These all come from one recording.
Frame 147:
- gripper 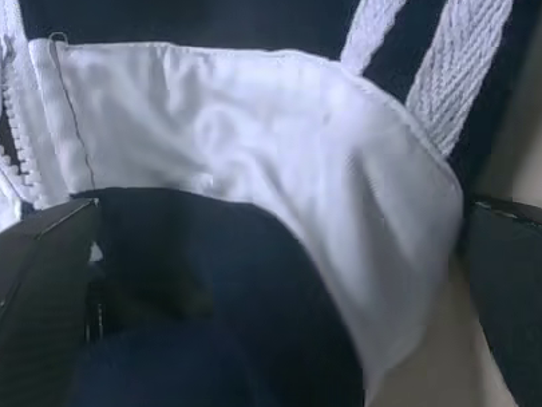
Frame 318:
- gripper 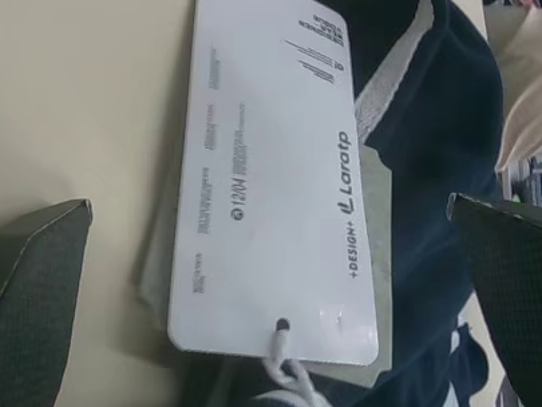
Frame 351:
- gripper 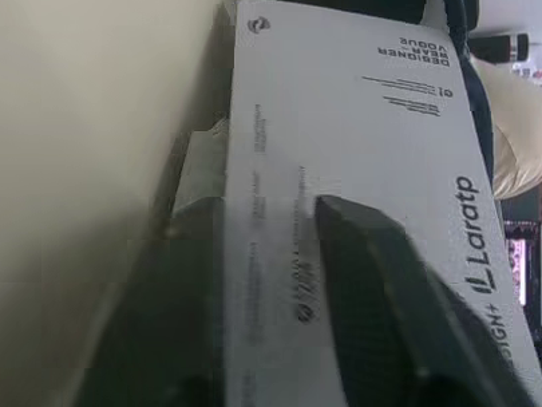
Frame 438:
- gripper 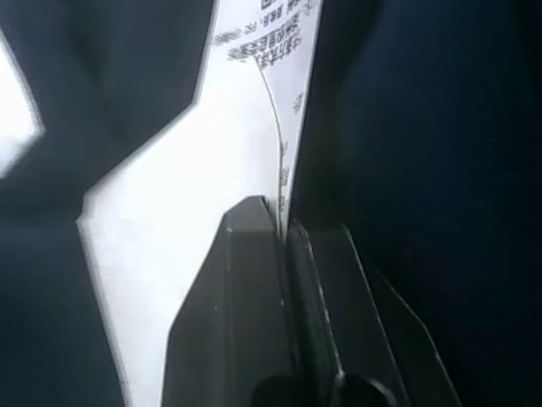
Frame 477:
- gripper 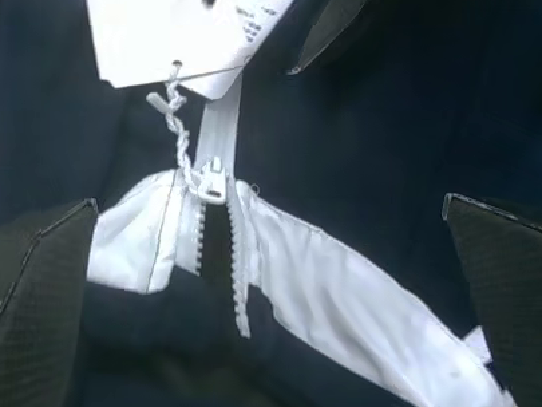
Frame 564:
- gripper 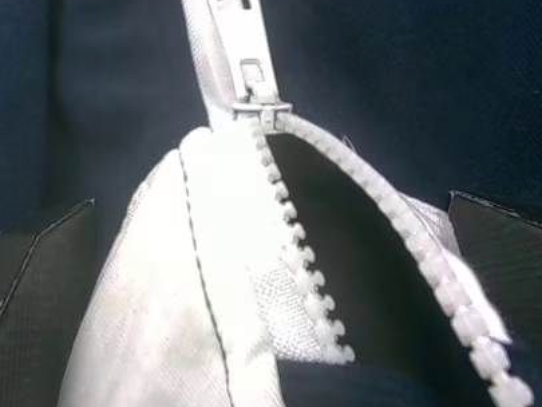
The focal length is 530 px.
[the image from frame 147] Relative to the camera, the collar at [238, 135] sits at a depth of 104 mm.
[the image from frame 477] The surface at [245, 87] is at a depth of 230 mm.
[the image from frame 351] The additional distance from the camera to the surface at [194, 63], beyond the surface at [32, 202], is 52 mm.
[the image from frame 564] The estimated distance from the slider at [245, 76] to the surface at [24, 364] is 61 mm.
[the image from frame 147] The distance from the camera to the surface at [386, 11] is 88 mm.
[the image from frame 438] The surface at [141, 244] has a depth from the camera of 124 mm.
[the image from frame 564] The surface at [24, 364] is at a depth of 65 mm.
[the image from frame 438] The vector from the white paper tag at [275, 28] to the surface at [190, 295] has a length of 55 mm.
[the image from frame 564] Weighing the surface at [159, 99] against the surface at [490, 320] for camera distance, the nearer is the surface at [490, 320].
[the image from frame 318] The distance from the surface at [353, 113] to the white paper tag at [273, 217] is 56 mm.
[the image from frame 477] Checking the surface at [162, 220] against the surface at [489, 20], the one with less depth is the surface at [162, 220].
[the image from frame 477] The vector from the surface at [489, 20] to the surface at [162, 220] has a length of 151 mm.
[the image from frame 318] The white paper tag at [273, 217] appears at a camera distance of 128 mm.
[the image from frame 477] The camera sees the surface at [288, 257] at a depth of 192 mm.
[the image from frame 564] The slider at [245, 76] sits 98 mm from the camera.
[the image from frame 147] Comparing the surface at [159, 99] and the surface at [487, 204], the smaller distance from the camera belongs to the surface at [487, 204].
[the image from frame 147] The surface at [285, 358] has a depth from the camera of 85 mm.
